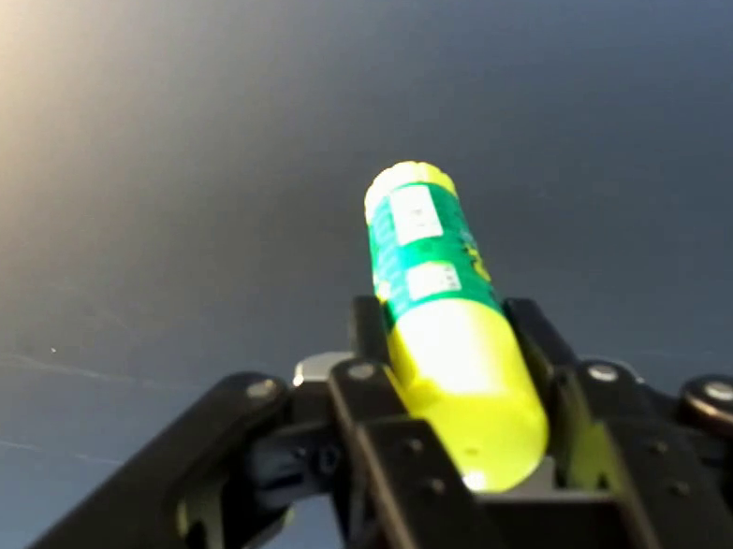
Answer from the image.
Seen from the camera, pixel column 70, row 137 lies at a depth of 303 mm.
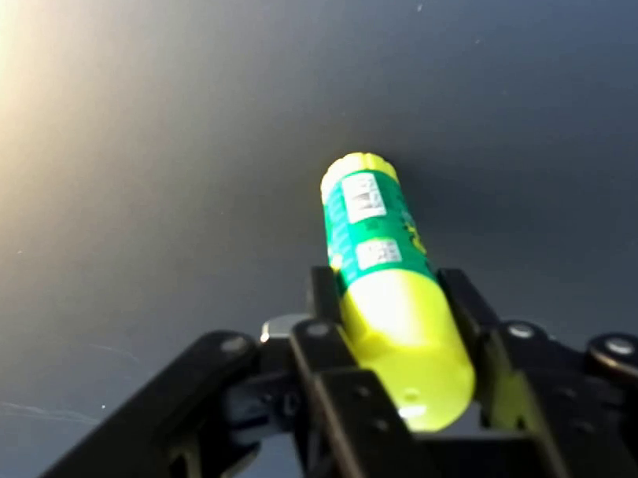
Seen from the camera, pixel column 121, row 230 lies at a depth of 251 mm.
